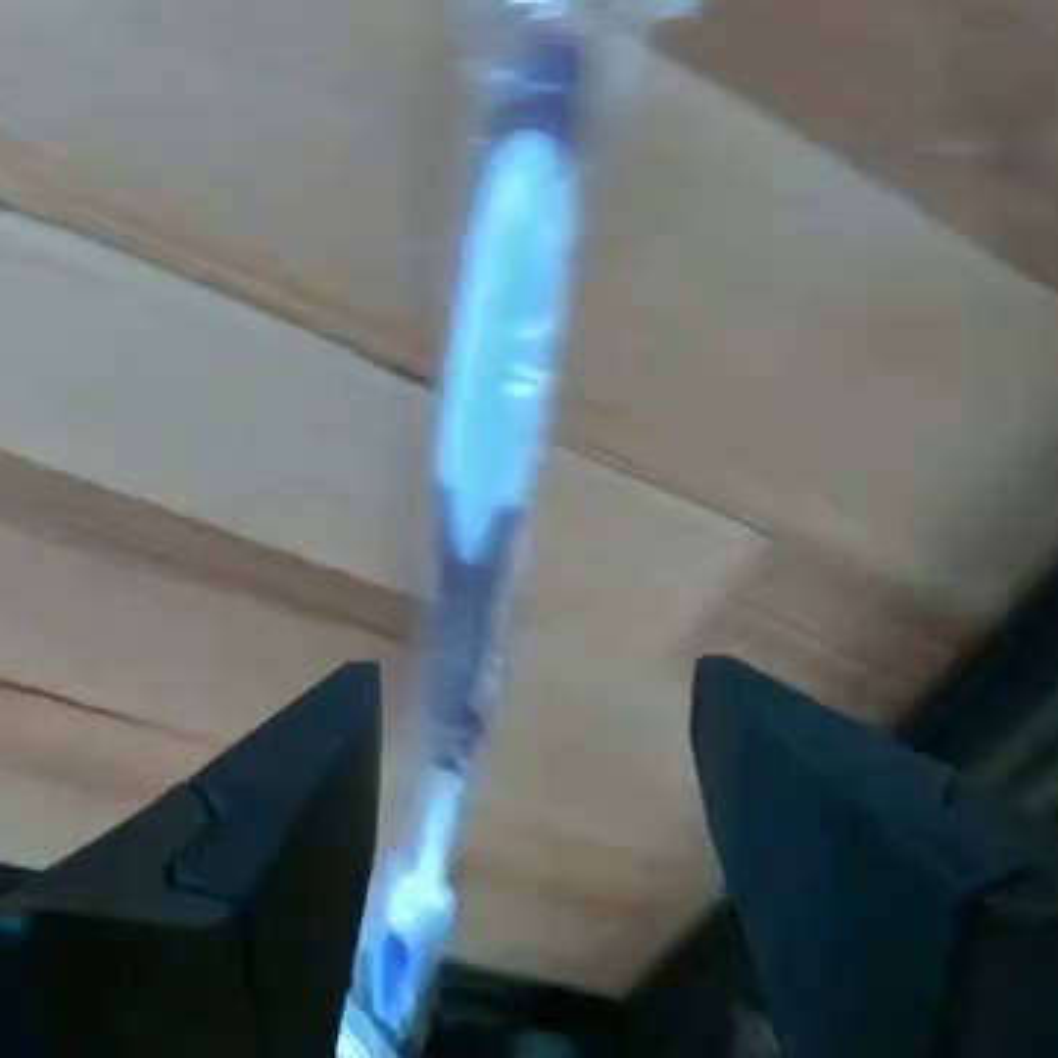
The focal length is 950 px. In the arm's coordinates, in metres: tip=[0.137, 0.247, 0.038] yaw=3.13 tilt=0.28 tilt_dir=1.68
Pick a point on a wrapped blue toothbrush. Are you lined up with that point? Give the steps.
Wrapped blue toothbrush: at (489, 442)
Going straight down, the gripper lands at: (527, 500)
Offset right in the image ≈ -0.006 m
Offset up in the image ≈ 0.010 m
Image right, in the arm's axes = (cos(yaw), sin(yaw)) = (cos(3.13), sin(3.13)) = (-1.000, 0.012)
Image up, in the arm's axes = (-sin(yaw), cos(yaw)) = (-0.012, -1.000)
Move = offset right × image right + offset up × image up = -0.006 × (-1.000, 0.012) + 0.010 × (-0.012, -1.000) = (0.006, -0.010) m
New position = tip + move = (0.137, 0.247) + (0.006, -0.010) = (0.143, 0.237) m
Length of the move = √(0.006² + (-0.010)²) = 0.012 m
Lined up (within 0.02 m)? 0.012 < 0.02, so yes
